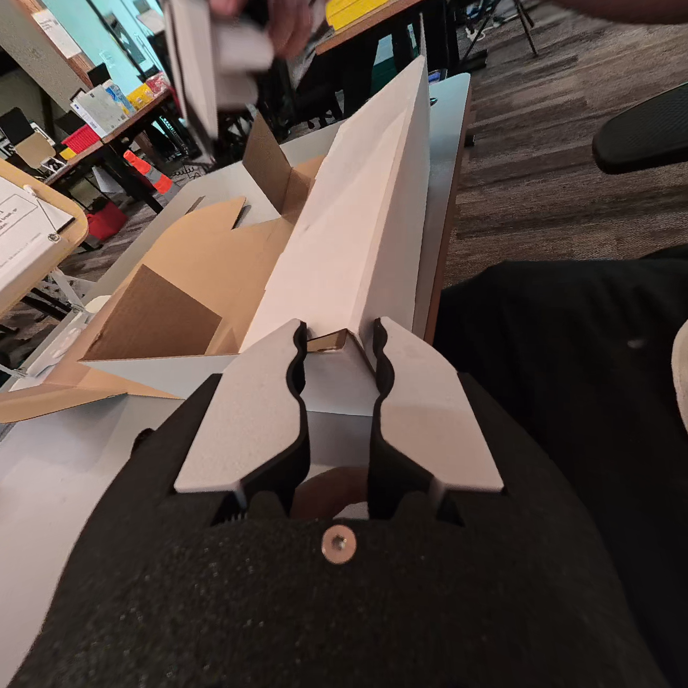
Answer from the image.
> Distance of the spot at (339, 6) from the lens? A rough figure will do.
50 inches
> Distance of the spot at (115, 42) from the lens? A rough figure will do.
158 inches
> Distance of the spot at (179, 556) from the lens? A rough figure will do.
2 inches
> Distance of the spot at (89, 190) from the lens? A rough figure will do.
166 inches
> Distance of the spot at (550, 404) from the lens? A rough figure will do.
10 inches
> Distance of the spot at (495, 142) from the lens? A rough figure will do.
59 inches
